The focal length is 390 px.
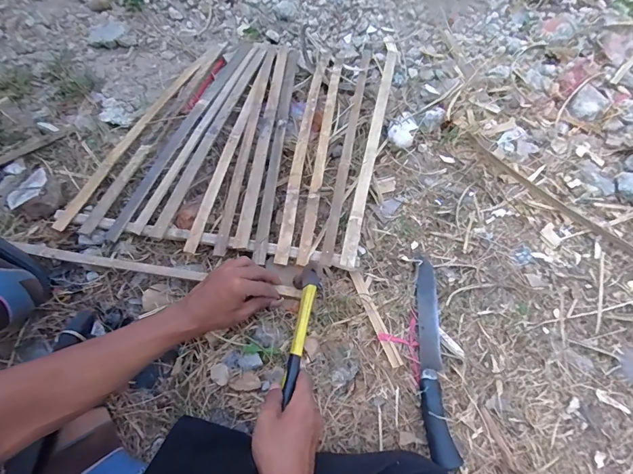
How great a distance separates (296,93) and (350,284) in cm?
42.3

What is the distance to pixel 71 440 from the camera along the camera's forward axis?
0.457 meters

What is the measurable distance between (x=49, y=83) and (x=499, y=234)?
2.956 feet

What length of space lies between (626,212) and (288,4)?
0.811 metres

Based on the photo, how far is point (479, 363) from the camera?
0.543m

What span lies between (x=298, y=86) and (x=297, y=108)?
0.064m

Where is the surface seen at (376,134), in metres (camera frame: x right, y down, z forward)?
(0.107, -0.183, 0.693)

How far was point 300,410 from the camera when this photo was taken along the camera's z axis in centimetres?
41.4

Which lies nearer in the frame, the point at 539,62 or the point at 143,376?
the point at 143,376

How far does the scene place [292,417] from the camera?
1.335 feet

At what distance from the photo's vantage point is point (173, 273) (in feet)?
1.948

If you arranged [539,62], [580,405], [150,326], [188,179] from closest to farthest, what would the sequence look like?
[150,326] < [580,405] < [188,179] < [539,62]

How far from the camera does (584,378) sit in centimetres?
54.1

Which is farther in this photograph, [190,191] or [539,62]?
[539,62]

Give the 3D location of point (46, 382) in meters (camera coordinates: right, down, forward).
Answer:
(-0.263, 0.141, 0.379)

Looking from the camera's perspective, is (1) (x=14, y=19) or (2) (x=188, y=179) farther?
(1) (x=14, y=19)

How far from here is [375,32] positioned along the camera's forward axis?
0.864 meters

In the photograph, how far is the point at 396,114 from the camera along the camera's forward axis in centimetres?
76.6

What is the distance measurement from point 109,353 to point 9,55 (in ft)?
2.545

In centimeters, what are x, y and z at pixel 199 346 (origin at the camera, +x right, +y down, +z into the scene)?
(-16.5, 15.5, 55.2)

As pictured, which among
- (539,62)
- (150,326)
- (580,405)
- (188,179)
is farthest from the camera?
(539,62)

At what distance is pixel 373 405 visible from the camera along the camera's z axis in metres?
0.519

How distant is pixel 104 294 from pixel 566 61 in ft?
3.273
